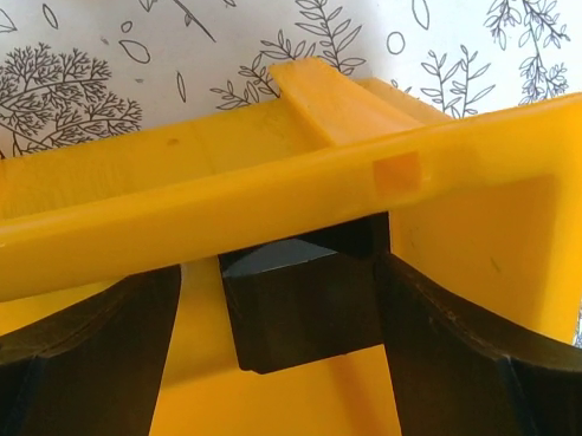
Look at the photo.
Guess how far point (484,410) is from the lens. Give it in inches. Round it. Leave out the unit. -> 3
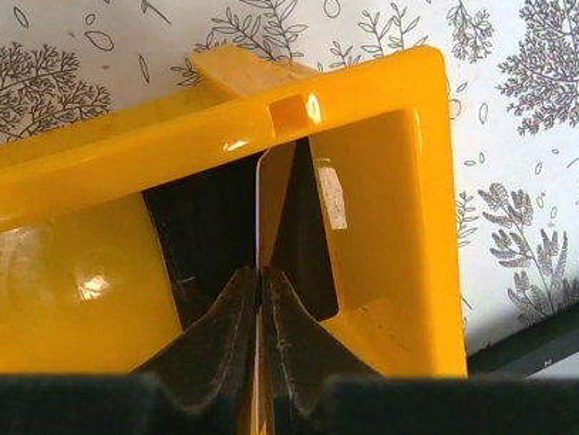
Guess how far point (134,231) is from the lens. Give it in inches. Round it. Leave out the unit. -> 7
